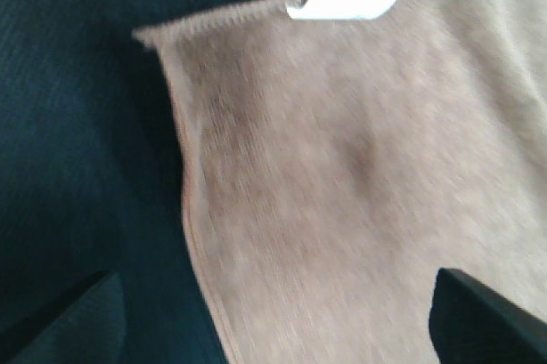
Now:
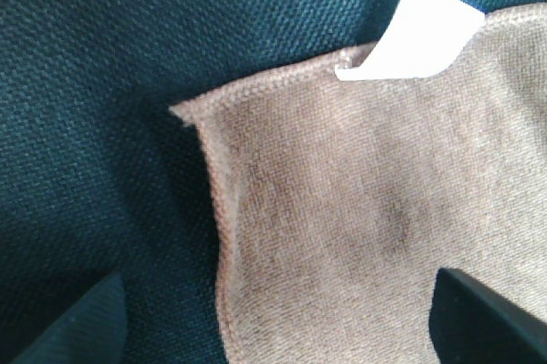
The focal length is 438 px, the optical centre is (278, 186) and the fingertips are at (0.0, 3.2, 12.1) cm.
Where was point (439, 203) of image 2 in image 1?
[385, 136]
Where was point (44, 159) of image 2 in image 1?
[22, 88]
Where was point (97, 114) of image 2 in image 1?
[69, 46]
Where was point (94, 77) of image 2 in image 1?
[66, 12]
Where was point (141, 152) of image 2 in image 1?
[110, 83]
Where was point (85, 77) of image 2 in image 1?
[57, 12]
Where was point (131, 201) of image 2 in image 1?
[105, 131]
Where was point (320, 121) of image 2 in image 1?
[274, 57]
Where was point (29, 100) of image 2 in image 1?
[8, 33]
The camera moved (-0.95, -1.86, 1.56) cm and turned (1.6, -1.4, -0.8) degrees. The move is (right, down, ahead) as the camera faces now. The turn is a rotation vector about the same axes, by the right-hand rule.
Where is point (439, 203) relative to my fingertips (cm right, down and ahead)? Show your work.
In image 1: (385, 136)
Lens distortion: small
With the camera's turn undone = (385, 136) rotated by (-1.6, 1.4, 0.8) degrees = (397, 150)
Parallax in y = 150 − 203 = -53 px
Pixels from centre = 150 − 186 = -36 px
Depth = (focal length × move down − pixels from centre × move ahead) ÷ parallax = (438 × (-1.86) − (-36) × 1.56) ÷ (-53) = (-814.68 − (-56.16)) ÷ (-53) = -758.52 ÷ (-53) = 14.3 cm
Right of the camera = (x − centre x) × depth ÷ focal length = (439 − 278) × 14.3 ÷ 438 = 5.3 cm
Down from the camera = (y − centre y) × depth ÷ focal length = (203 − 186) × 14.3 ÷ 438 = 0.6 cm
From the fingertips = (right, down, depth) − fingertips = (5.3, 0.6, 14.3) − (0.0, 3.2, 12.1) = (5.3, -2.6, 2.2) cm
Would closing now pinch that exact spot? no
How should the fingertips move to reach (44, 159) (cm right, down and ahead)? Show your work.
In image 1: (22, 88)
Lens distortion: small
With the camera's turn undone = (22, 88) rotated by (-1.6, 1.4, 0.8) degrees = (39, 99)
Parallax in y = 99 − 159 = -60 px
Pixels from centre = 99 − 186 = -87 px
Depth = (focal length × move down − pixels from centre × move ahead) ÷ parallax = (438 × (-1.86) − (-87) × 1.56) ÷ (-60) = (-814.68 − (-135.72)) ÷ (-60) = -678.96 ÷ (-60) = 11.3 cm
Right of the camera = (x − centre x) × depth ÷ focal length = (44 − 278) × 11.3 ÷ 438 = -6.0 cm
Down from the camera = (y − centre y) × depth ÷ focal length = (159 − 186) × 11.3 ÷ 438 = -0.7 cm
From the fingertips = (right, down, depth) − fingertips = (-6.0, -0.7, 11.3) − (0.0, 3.2, 12.1) = (-6.0, -3.9, -0.8) cm
Would closing now pinch that exact spot? no
